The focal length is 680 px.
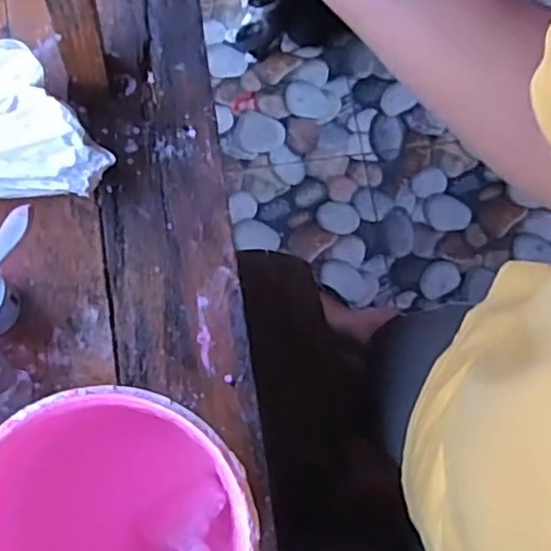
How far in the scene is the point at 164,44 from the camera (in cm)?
67.3

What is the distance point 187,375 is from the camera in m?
0.59

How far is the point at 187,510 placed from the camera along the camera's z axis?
536mm

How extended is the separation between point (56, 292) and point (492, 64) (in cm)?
39.6

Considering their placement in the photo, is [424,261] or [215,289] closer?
[215,289]

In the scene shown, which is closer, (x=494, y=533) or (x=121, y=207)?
(x=494, y=533)

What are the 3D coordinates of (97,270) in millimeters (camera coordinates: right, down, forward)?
(-162, -4, 605)

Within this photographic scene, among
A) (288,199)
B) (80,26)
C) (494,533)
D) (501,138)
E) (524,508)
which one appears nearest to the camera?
(524,508)

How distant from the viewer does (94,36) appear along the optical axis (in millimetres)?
548

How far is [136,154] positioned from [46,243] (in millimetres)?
119

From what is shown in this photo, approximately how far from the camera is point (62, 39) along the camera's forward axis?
552 millimetres

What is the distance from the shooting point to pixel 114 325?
596 mm

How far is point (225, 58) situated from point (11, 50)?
938 millimetres

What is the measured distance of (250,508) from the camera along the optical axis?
1.307 ft

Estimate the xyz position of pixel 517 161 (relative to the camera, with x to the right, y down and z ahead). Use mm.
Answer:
(129, -61, 395)

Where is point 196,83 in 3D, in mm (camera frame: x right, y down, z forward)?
(-79, -185, 670)

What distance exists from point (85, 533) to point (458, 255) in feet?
3.56

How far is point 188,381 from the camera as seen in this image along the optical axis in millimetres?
592

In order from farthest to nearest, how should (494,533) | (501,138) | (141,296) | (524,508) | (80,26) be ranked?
(141,296) > (80,26) > (501,138) > (494,533) > (524,508)

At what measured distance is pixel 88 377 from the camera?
1.886 feet

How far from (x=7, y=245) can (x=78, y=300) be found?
10.9cm

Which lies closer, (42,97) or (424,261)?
(42,97)

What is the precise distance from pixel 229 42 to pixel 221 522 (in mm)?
1203
